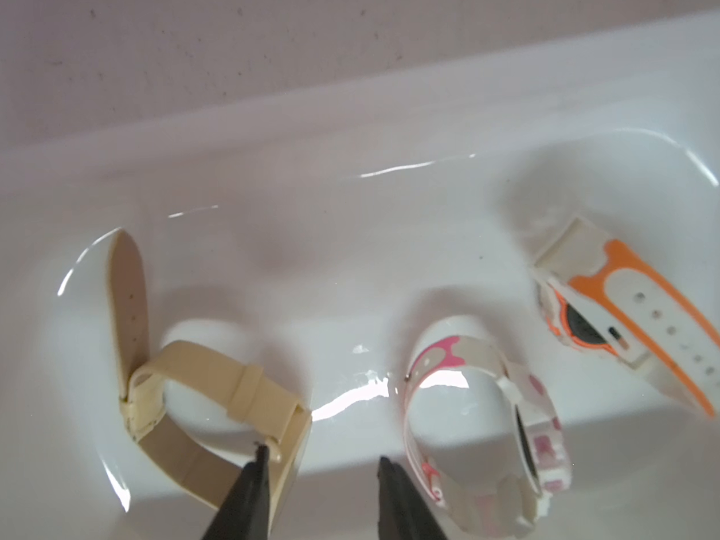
Q1. For this image, determine the depth of the surface at (230, 451).
[a] 72 mm
[b] 485 mm
[c] 137 mm
[d] 257 mm
A1. c

Q2. camera to the surface at (265, 59) distance pls
[a] 101 mm
[b] 33 mm
[c] 177 mm
[d] 58 mm
A2. a

Q3. depth of the surface at (179, 415)
[a] 132 mm
[b] 477 mm
[c] 251 mm
A3. a

Q4. Depth to the surface at (492, 217), please.
[a] 123 mm
[b] 38 mm
[c] 68 mm
A4. a

Q5. From the viewpoint of this shot, is the surface at (145, 463) under 300 mm away?
[a] No
[b] Yes
A5. b

Q6. Can you tell how far the surface at (276, 213) is from the camera?
[a] 11 mm
[b] 114 mm
[c] 52 mm
[d] 24 mm
A6. b

